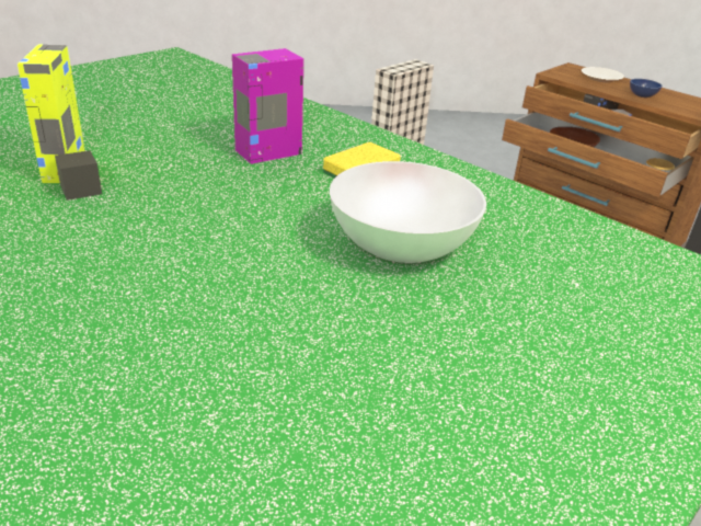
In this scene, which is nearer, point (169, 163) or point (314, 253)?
point (314, 253)

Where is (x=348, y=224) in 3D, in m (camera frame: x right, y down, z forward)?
(-0.002, -0.045, 0.765)

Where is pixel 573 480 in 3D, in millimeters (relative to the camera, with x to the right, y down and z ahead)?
(183, 179, 547)

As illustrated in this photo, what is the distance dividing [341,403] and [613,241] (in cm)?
48.5

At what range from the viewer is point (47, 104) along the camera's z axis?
872 millimetres

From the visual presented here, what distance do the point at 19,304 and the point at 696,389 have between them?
694 millimetres

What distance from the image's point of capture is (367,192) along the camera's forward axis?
885mm

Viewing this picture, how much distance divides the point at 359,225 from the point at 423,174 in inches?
7.15

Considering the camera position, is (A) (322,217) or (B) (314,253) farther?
(A) (322,217)

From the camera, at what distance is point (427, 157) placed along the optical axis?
3.573 feet

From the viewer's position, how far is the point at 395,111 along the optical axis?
8.909 feet

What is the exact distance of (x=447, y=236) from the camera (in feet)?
2.442

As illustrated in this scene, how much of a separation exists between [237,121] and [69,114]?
9.45 inches

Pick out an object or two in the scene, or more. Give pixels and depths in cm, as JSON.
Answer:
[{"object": "box", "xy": [267, 104], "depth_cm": 98.9}, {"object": "block", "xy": [78, 174], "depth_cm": 88.3}, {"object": "bowl", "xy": [406, 209], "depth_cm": 89.4}]

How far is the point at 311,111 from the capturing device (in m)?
1.237

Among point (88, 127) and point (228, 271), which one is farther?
point (88, 127)

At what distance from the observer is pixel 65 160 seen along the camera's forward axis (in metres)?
0.889

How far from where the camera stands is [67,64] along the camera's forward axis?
3.023 feet
